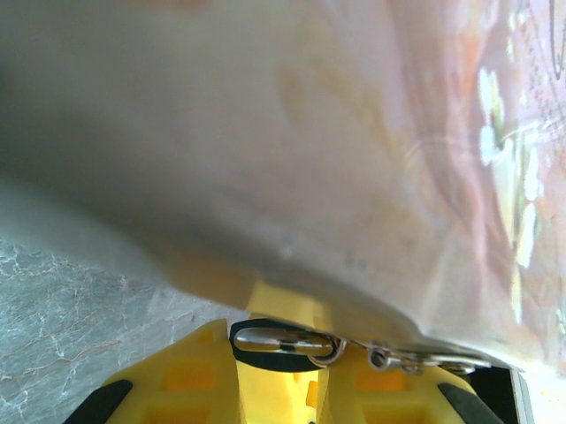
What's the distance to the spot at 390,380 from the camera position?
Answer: 69 mm
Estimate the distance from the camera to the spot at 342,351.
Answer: 75 mm
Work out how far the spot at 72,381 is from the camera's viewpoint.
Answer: 202 mm
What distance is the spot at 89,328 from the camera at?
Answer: 197 mm
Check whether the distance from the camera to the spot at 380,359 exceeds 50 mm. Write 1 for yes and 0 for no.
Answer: 1
